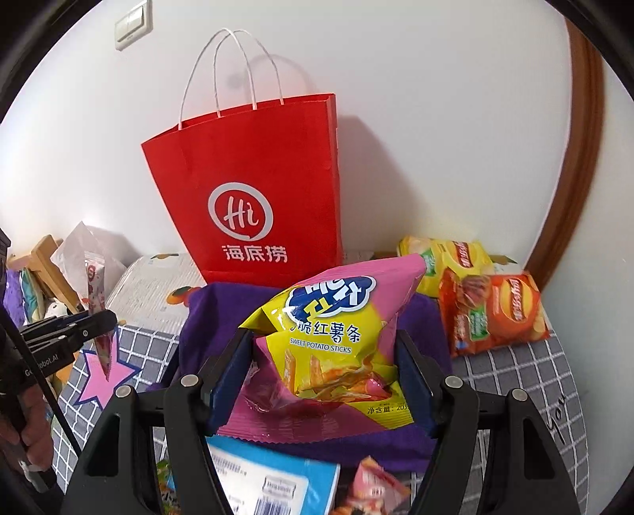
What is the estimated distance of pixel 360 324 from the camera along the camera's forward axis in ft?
0.300

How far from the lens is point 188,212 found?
0.904 ft

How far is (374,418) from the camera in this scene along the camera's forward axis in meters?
0.094

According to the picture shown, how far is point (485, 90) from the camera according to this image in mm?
228

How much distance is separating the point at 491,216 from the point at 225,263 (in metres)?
0.477

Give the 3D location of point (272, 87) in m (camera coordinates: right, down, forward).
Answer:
(-0.070, -0.256, 0.268)

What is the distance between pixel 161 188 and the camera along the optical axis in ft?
0.819

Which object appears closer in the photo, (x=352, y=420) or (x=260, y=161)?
(x=352, y=420)

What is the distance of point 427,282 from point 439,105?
265mm

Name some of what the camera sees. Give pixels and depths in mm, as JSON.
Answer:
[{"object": "blue box", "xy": [274, 475], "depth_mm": 149}, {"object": "purple cloth", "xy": [214, 317], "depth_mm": 334}]

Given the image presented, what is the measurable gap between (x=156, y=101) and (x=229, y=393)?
446mm

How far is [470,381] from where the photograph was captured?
9.52 inches

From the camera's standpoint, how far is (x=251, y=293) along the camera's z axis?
0.343 metres

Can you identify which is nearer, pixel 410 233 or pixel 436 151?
pixel 436 151

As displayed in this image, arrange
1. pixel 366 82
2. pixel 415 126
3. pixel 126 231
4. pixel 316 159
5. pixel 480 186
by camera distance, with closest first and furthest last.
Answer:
pixel 316 159
pixel 366 82
pixel 415 126
pixel 480 186
pixel 126 231

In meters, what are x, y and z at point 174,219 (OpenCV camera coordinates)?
(-0.203, -0.069, 0.287)

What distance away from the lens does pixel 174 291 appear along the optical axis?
0.401 meters

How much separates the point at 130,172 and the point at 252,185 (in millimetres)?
347
